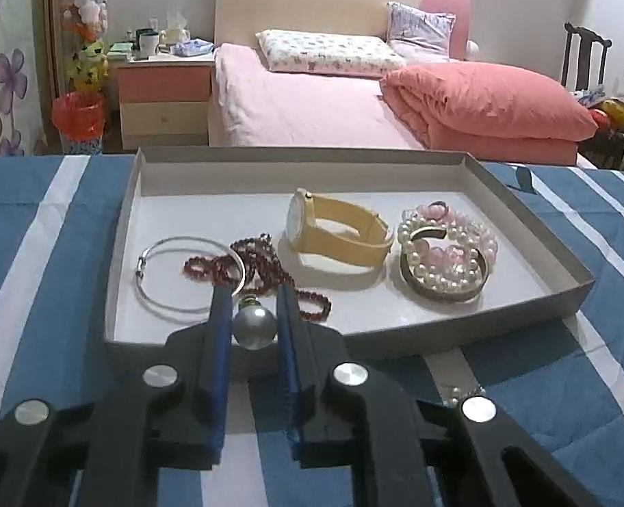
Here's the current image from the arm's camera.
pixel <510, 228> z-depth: 0.36 metres.
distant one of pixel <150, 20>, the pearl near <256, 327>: Pixel <150, 20>.
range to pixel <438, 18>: 2.02 metres.
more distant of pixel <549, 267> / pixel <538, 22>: Pixel <538, 22>.
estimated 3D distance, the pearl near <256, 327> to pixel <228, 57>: 1.92 metres.
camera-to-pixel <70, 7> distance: 1.48 metres.
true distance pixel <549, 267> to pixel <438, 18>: 2.21 metres.
